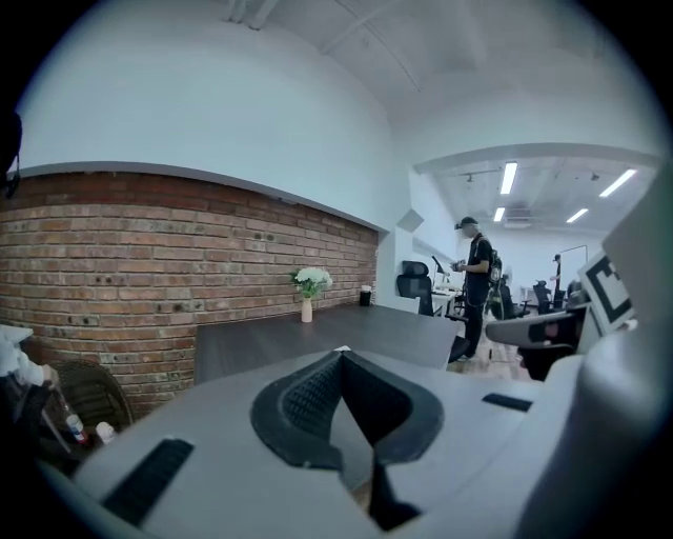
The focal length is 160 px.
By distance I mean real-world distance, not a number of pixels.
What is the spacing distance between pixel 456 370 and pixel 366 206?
78.26 inches

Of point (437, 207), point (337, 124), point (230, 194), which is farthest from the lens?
point (437, 207)

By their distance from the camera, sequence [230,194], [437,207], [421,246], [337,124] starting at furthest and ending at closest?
1. [437,207]
2. [421,246]
3. [337,124]
4. [230,194]

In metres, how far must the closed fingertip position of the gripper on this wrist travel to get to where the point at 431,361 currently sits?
0.541

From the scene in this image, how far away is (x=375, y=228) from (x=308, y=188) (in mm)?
778

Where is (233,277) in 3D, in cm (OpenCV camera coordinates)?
(-52.3, 3.7, 70.5)

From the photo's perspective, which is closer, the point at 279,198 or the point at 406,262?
the point at 279,198

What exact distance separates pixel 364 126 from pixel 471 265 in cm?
185.9

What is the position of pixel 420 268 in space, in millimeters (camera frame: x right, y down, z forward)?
(854, -10, 1570)

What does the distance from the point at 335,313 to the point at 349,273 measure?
1.300 feet

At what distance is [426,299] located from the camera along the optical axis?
1.529m

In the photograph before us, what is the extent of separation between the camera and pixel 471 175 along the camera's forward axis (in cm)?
231.7

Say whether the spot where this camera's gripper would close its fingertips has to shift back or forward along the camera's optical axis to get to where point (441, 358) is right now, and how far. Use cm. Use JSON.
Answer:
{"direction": "forward", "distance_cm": 36.5}

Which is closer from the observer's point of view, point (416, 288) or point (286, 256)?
point (286, 256)

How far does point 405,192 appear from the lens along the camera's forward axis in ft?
4.396

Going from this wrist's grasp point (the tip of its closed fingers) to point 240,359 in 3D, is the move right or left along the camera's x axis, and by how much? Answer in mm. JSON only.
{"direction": "left", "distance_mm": 321}

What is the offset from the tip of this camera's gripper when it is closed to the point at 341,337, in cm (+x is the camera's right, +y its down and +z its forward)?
(0.1, 24.1, 55.0)

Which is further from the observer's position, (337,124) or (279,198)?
(337,124)

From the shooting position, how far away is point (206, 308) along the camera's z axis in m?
0.613

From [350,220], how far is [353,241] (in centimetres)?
18.8

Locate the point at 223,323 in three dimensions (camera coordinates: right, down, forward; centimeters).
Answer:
(-56.4, 26.3, 65.3)

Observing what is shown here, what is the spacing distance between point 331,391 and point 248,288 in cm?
81.6

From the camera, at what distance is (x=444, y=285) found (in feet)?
11.630

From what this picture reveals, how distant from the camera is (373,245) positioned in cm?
151.9

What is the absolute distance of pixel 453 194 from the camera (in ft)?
10.900

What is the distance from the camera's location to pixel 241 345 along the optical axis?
498 millimetres

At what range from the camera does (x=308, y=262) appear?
1015mm
